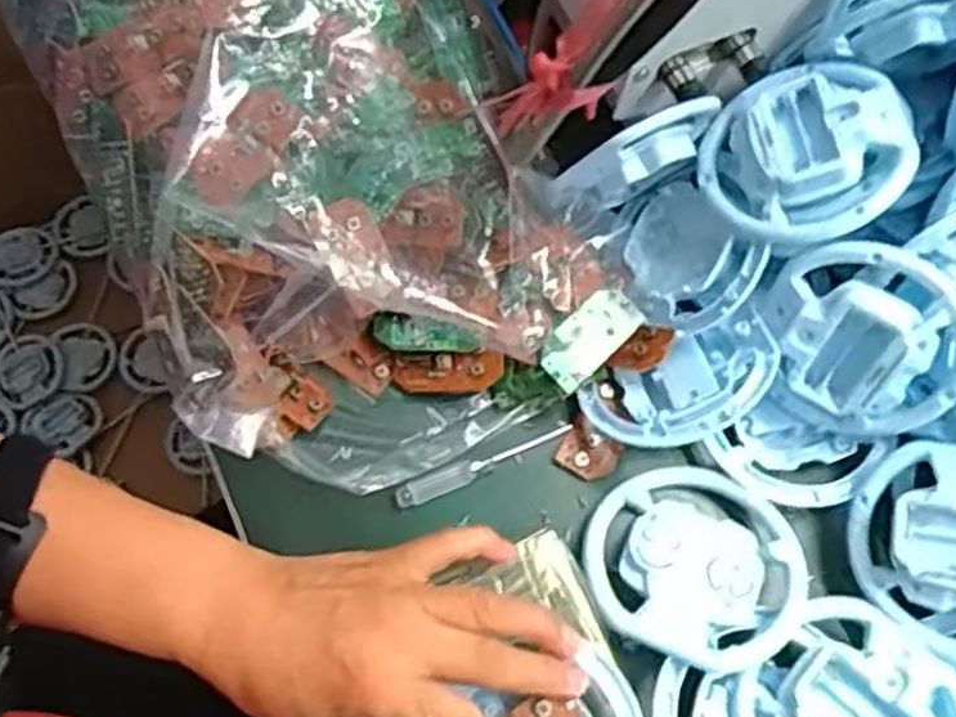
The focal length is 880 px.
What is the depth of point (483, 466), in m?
0.47
